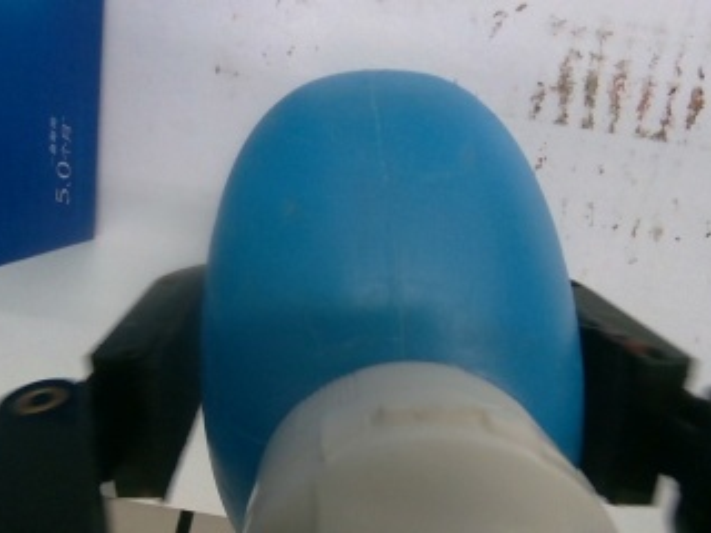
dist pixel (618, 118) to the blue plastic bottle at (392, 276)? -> 195 mm
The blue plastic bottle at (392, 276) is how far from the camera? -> 70 mm
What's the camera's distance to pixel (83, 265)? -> 220 mm
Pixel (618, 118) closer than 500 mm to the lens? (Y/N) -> Y
